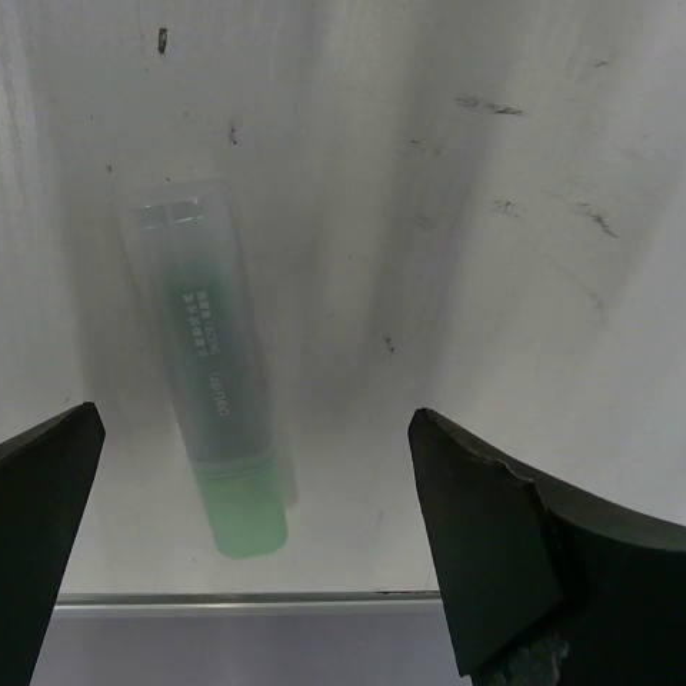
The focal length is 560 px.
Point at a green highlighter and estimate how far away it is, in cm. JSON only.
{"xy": [209, 429], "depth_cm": 14.9}
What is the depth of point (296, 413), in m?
0.167
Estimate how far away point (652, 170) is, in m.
0.129
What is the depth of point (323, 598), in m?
0.241
